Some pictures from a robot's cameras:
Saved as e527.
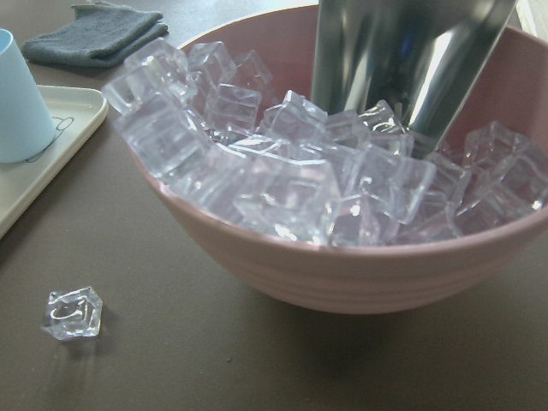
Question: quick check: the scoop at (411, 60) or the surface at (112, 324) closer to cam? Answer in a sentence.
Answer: Of the scoop at (411, 60) and the surface at (112, 324), the shallower in depth is the scoop at (411, 60).

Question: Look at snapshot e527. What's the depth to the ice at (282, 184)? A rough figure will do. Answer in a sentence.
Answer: The camera sees the ice at (282, 184) at a depth of 130 mm.

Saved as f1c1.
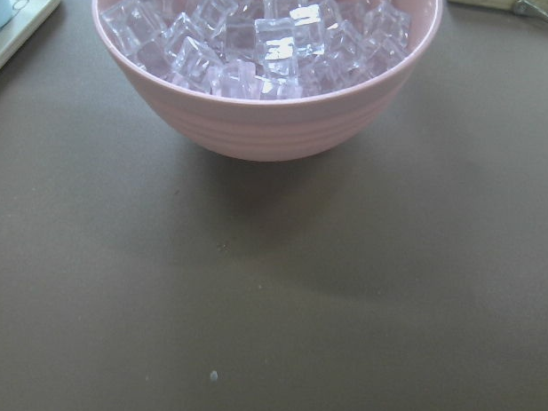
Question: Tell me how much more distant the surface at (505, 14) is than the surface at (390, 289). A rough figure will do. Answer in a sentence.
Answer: The offset in depth of the surface at (505, 14) relative to the surface at (390, 289) is 137 mm.

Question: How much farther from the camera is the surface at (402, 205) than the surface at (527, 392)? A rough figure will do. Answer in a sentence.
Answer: The depth of the surface at (402, 205) minus the depth of the surface at (527, 392) comes out to 60 mm.

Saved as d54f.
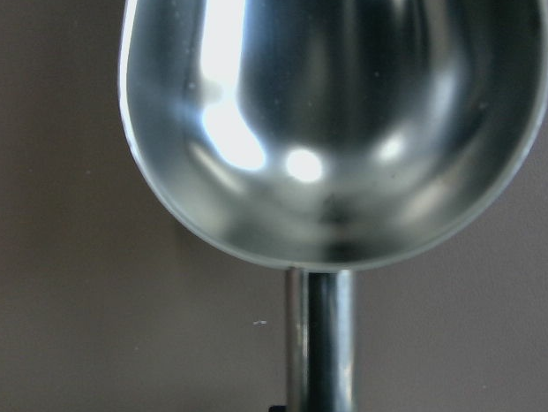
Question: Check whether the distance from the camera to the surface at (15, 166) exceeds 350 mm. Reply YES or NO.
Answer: NO

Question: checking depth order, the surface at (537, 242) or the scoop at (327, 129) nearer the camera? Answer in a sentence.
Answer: Comparing how far the surface at (537, 242) and the scoop at (327, 129) are from the camera, the nearer is the scoop at (327, 129).

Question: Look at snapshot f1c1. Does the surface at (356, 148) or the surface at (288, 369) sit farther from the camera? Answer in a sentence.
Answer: When the surface at (356, 148) and the surface at (288, 369) are compared by camera distance, the farther is the surface at (356, 148).

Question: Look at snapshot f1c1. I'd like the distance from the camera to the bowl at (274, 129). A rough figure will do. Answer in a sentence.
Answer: The distance between the lens and the bowl at (274, 129) is 203 mm.

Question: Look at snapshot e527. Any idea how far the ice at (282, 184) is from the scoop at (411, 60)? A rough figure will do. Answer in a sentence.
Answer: The Euclidean distance from the ice at (282, 184) to the scoop at (411, 60) measures 96 mm.

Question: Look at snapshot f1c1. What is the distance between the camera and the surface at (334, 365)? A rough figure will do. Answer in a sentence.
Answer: The z-distance from the camera to the surface at (334, 365) is 223 mm.

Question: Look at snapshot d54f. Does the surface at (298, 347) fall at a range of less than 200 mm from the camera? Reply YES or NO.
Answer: YES

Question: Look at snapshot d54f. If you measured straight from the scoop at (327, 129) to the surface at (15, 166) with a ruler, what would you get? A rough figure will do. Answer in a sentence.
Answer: The 3D distance between the scoop at (327, 129) and the surface at (15, 166) comes to 138 mm.

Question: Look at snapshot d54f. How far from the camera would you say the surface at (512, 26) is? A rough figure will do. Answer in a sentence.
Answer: Looking through the camera, the surface at (512, 26) is about 113 mm away.

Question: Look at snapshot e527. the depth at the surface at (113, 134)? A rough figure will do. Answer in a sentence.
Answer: The camera sees the surface at (113, 134) at a depth of 338 mm.

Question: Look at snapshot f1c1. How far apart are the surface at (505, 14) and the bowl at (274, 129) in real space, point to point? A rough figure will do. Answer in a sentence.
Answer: The 3D distance between the surface at (505, 14) and the bowl at (274, 129) comes to 313 mm.

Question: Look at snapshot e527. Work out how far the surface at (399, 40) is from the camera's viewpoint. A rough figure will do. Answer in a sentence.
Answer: From where the picture was taken, the surface at (399, 40) is about 175 mm away.

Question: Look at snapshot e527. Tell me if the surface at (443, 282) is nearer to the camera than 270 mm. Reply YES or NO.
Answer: YES

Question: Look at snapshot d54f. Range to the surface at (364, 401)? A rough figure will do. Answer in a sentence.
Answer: The camera depth at the surface at (364, 401) is 178 mm.

